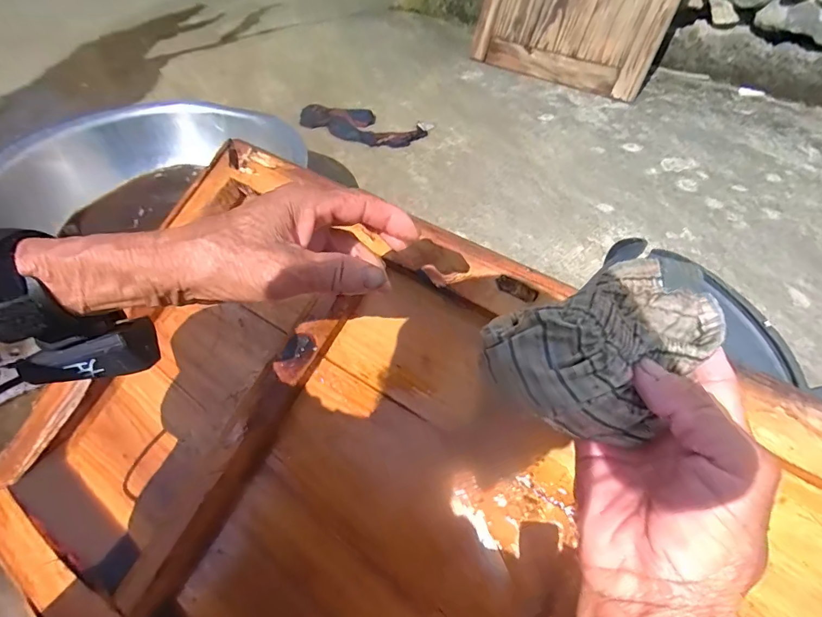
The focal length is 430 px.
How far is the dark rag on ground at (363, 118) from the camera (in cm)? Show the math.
Opposite edges: (302, 109), (422, 138)
Real span ≈ 28.4 cm
Apparent span = √((422 − 302)² + (138 − 109)²) = 123 px
Depth = focal length × real span ÷ apparent span = 430 × 28.4 ÷ 123 = 99.3 cm
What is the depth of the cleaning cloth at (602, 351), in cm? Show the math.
Opposite edges: (515, 400), (718, 303)
Real span ≈ 10.5 cm
Apparent span = √((718 − 515)² + (400 − 303)²) = 225 px
Depth = focal length × real span ÷ apparent span = 430 × 10.5 ÷ 225 = 20.1 cm
